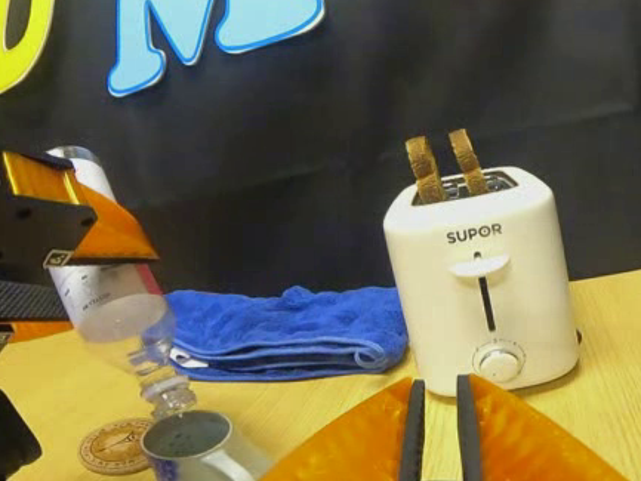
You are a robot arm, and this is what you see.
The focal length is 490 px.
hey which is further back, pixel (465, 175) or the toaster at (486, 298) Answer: pixel (465, 175)
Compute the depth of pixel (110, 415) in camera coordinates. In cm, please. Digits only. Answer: 40.2
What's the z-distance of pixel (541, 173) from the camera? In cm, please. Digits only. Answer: 47.0
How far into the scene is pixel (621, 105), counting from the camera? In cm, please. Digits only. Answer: 41.1
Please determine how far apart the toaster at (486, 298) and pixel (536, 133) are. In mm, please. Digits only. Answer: 274
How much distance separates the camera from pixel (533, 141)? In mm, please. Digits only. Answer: 463
